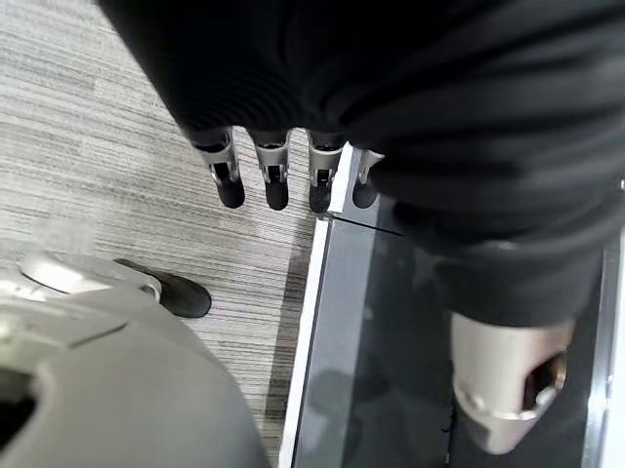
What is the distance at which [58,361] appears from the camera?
13.8 cm

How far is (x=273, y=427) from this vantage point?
671mm

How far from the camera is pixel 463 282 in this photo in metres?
0.060

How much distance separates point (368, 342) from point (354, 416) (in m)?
0.133

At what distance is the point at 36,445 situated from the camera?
9.9 cm

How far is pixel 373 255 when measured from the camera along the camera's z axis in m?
0.551

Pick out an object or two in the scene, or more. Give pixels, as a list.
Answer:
- floor (116, 166)

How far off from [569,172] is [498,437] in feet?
0.216

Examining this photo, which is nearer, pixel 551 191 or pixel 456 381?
pixel 551 191

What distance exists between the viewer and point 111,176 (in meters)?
0.559

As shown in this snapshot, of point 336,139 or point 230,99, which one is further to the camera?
point 336,139

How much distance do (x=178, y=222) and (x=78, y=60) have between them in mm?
329

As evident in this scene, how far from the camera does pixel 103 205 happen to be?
55.4cm

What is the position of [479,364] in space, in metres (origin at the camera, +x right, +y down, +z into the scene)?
(0.035, 0.025, 0.067)

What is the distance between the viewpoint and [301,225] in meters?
0.675

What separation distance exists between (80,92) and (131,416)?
646 mm

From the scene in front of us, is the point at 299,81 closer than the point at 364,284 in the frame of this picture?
Yes

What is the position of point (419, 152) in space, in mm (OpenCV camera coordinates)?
(18, -17, 54)
